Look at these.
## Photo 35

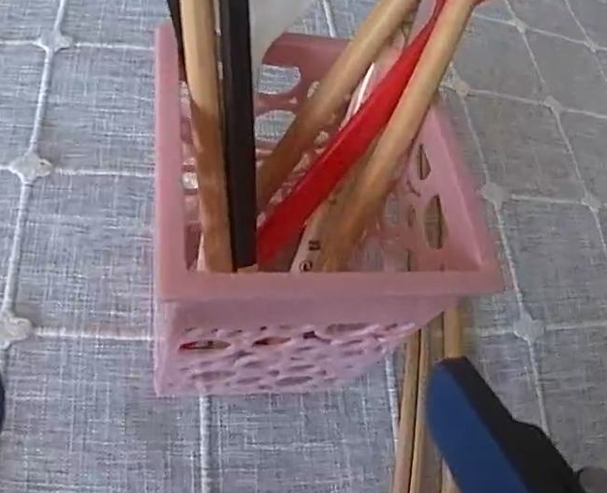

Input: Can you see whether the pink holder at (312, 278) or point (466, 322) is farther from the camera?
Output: Point (466, 322).
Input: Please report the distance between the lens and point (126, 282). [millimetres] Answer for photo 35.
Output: 203 mm.
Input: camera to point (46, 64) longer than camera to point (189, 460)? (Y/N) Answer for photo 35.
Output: Y.
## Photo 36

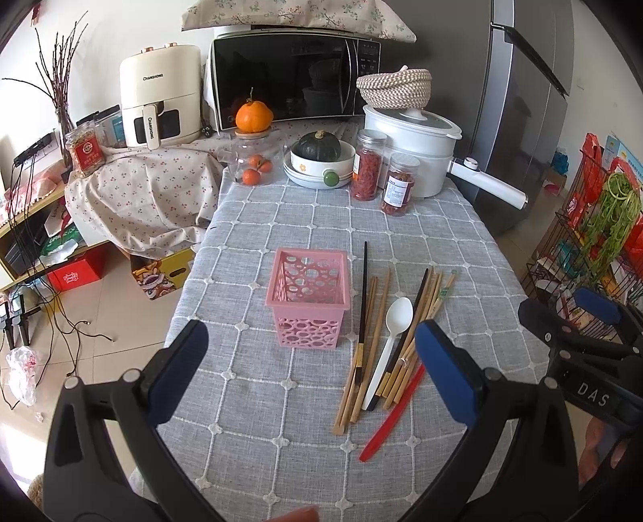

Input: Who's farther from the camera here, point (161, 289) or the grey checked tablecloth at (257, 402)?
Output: Point (161, 289).
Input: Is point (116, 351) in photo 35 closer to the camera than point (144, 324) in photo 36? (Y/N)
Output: Y.
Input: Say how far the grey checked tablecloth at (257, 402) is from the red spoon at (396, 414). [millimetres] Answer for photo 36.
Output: 154 mm.
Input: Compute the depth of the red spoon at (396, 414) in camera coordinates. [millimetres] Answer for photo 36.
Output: 218 mm.
